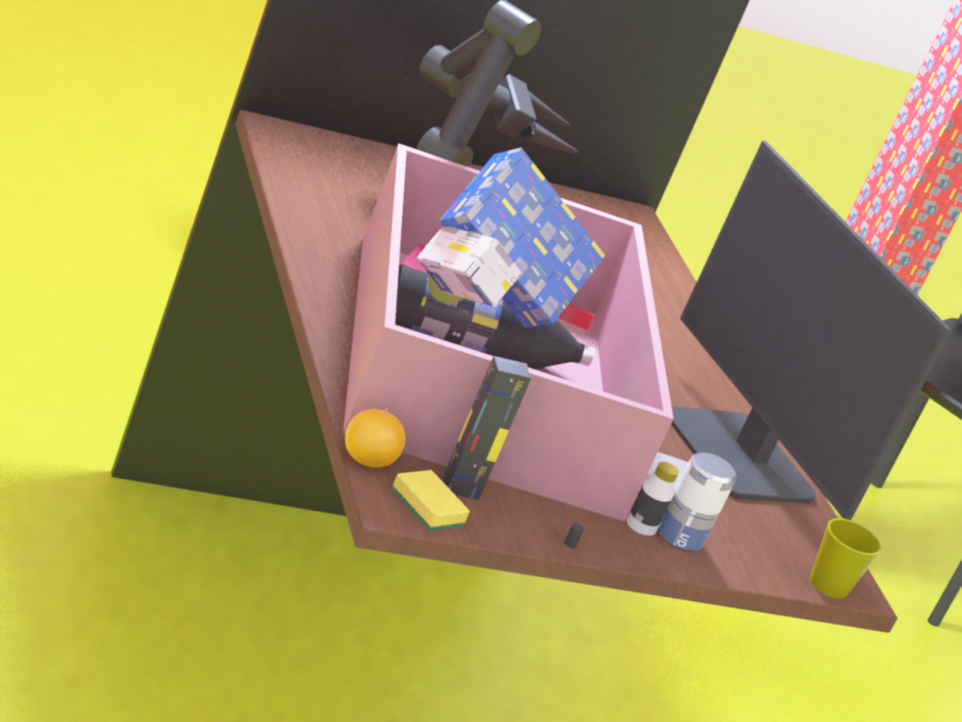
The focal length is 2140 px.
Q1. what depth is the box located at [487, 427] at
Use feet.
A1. roughly 9.0 feet

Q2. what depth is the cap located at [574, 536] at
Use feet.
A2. roughly 9.1 feet

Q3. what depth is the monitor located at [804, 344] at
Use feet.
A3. roughly 10.0 feet

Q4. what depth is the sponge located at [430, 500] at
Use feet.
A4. roughly 8.9 feet

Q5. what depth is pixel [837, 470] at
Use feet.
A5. roughly 9.7 feet

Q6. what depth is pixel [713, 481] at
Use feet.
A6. roughly 9.2 feet

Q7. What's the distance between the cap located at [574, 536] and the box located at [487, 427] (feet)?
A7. roughly 0.6 feet

